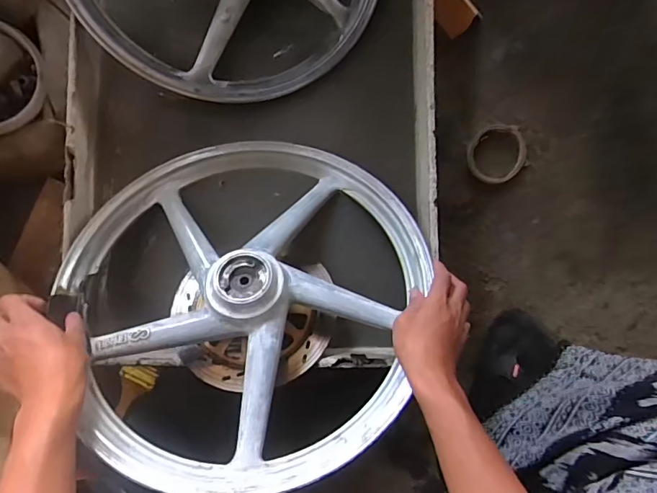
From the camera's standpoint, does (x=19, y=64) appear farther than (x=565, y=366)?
Yes

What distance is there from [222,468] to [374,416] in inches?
6.33

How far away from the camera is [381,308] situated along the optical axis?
52.5cm

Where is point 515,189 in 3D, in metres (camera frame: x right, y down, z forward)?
(0.276, -0.084, 0.672)

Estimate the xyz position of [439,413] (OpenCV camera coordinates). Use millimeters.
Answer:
(100, 151, 413)

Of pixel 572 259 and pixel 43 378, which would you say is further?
pixel 572 259

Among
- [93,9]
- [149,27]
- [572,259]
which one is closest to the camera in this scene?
[93,9]

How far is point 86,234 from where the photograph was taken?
57.5cm

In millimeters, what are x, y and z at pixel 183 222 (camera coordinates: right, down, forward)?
(-193, -32, 606)

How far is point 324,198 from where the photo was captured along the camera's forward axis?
61.3 cm

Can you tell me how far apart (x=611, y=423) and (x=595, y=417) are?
0.047 meters

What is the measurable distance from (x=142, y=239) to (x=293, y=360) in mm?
357

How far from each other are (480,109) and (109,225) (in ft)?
1.802

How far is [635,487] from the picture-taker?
0.328 m

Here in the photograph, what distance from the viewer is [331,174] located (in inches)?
24.99

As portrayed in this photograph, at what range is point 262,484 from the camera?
431 mm

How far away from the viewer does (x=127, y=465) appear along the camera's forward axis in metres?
0.438

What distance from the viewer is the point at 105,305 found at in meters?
0.691

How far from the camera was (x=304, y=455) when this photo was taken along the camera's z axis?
17.96 inches

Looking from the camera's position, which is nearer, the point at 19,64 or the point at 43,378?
the point at 43,378

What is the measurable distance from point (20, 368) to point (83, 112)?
36.2 centimetres

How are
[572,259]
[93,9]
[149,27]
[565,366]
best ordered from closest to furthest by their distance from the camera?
[565,366] < [93,9] < [572,259] < [149,27]

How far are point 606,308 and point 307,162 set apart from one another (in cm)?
47.4
